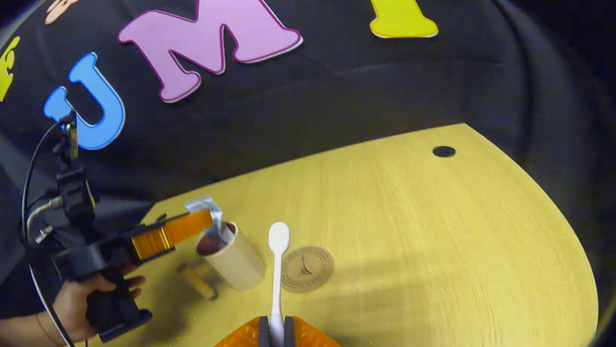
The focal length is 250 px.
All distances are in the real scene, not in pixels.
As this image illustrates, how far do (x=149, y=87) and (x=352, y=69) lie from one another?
471 mm

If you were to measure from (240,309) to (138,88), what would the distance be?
1.971 feet

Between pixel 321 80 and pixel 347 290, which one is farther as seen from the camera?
pixel 321 80

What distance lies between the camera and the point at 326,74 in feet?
1.645

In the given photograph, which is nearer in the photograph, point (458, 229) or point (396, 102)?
point (458, 229)

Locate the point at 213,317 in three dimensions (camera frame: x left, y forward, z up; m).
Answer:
(0.138, 0.288, -0.246)

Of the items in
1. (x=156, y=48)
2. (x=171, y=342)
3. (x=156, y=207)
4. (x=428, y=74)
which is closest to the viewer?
(x=171, y=342)

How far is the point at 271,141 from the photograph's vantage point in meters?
0.614

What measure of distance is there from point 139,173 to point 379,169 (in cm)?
69.3

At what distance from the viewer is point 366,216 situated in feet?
1.282

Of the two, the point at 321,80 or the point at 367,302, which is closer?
the point at 367,302

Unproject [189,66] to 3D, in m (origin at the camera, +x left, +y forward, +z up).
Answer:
(0.247, 0.458, 0.289)

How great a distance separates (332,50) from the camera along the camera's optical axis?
1.519 ft

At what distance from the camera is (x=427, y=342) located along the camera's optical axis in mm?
179

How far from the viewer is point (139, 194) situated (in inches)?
27.63

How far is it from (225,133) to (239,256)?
1.278 ft

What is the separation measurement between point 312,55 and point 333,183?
31.8cm

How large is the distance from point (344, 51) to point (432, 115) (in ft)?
0.911

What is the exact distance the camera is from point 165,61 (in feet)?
1.432

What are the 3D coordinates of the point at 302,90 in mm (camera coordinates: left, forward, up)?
(5, 527, 214)

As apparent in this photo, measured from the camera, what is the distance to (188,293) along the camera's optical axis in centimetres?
34.6

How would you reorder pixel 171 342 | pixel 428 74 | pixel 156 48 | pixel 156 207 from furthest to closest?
pixel 156 207 → pixel 428 74 → pixel 156 48 → pixel 171 342

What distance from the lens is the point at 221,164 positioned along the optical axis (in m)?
0.650
